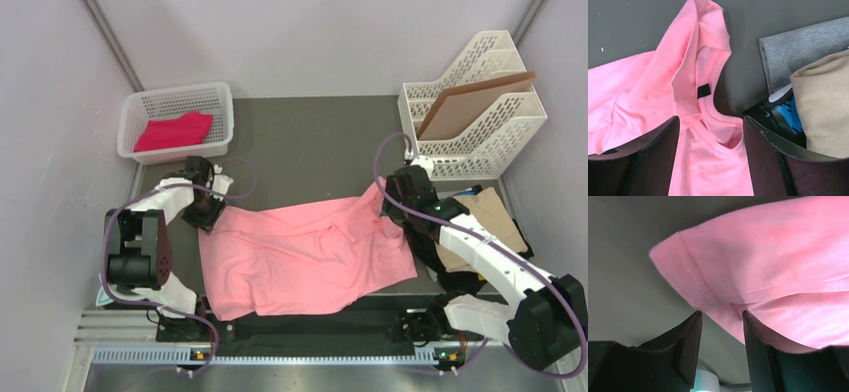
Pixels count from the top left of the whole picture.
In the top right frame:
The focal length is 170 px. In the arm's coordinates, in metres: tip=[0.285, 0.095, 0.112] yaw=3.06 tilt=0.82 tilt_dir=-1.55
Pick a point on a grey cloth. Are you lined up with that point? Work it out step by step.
Grey cloth: pixel (801, 43)
Going straight down, the gripper lands at: (719, 106)
Gap right in the picture ≈ 0.104 m
Gap up in the picture ≈ 0.083 m
Picture right, in the arm's axes = (cos(yaw), sin(yaw)) = (cos(3.06), sin(3.06)) = (-0.997, 0.082)
Picture up, in the arm's axes = (-sin(yaw), cos(yaw)) = (-0.082, -0.997)
Move = gap right × picture right + gap up × picture up = 0.104 × (-0.997, 0.082) + 0.083 × (-0.082, -0.997) = (-0.110, -0.074) m
New position = tip + move = (0.285, 0.095) + (-0.110, -0.074) = (0.175, 0.021) m
Length of the move = √((-0.110)² + (-0.074)²) = 0.133 m
Lined up (within 0.02 m)? 0.133 ≥ 0.02, so no
